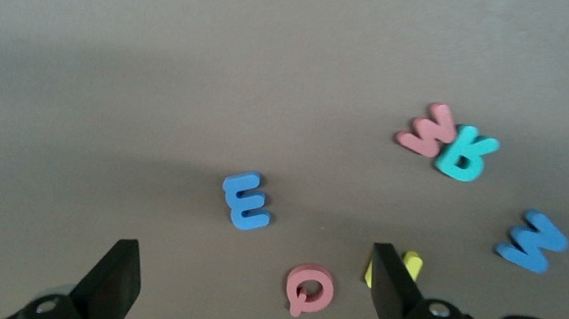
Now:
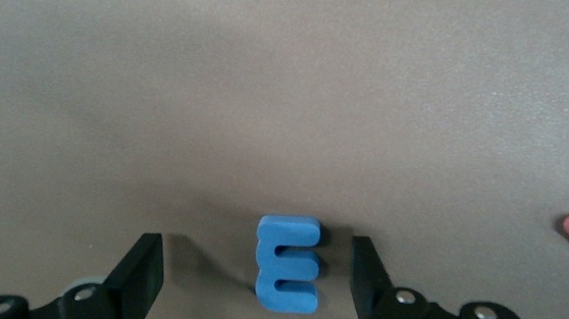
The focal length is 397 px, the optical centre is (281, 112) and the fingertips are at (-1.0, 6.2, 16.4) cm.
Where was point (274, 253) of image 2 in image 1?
[236, 196]
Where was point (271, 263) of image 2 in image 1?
[236, 203]
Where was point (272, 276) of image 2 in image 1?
[239, 210]
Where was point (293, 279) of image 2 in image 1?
[251, 208]
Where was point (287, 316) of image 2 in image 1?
[252, 231]
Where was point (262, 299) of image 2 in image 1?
[235, 224]
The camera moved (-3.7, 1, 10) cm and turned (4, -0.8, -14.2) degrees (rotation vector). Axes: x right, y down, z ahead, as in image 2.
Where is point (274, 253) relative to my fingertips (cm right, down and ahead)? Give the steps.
Same point in image 1: (236, 196)
Lens distortion: small
With the camera's turn undone = (236, 196) rotated by (-4, 0.8, 14.2) degrees = (218, 212)
Parallax in x = 218 - 274 = -56 px
Pixels from centre = 218 - 281 = -63 px
Depth = (focal length * move right - pixels from centre * move ahead) / parallax = (397 * (-3.7) - (-63) * 10) / (-56) = (-1468.9 - (-630)) / (-56) = -838.9 / (-56) = 15.0 cm
Right of the camera = (x - centre x) * depth / focal length = (274 - 281) * 15.0 / 397 = -0.3 cm
Down from the camera = (y - centre y) * depth / focal length = (253 - 112) * 15.0 / 397 = 5.3 cm
From the fingertips = (right, down, depth) - fingertips = (-0.3, 5.3, 15.0) - (-1.0, 6.2, 16.4) = (0.7, -0.9, -1.4) cm
Between the fingers? yes
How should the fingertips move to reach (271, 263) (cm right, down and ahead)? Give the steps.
Same point in image 1: (236, 203)
Lens distortion: small
With the camera's turn undone = (236, 203) rotated by (-4, 0.8, 14.2) degrees = (216, 219)
Parallax in x = 216 - 271 = -55 px
Pixels from centre = 216 - 281 = -65 px
Depth = (focal length * move right - pixels from centre * move ahead) / parallax = (397 * (-3.7) - (-65) * 10) / (-55) = (-1468.9 - (-650)) / (-55) = -818.9 / (-55) = 14.9 cm
Right of the camera = (x - centre x) * depth / focal length = (271 - 281) * 14.9 / 397 = -0.4 cm
Down from the camera = (y - centre y) * depth / focal length = (263 - 112) * 14.9 / 397 = 5.7 cm
From the fingertips = (right, down, depth) - fingertips = (-0.4, 5.7, 14.9) - (-1.0, 6.2, 16.4) = (0.6, -0.5, -1.5) cm
Between the fingers? yes
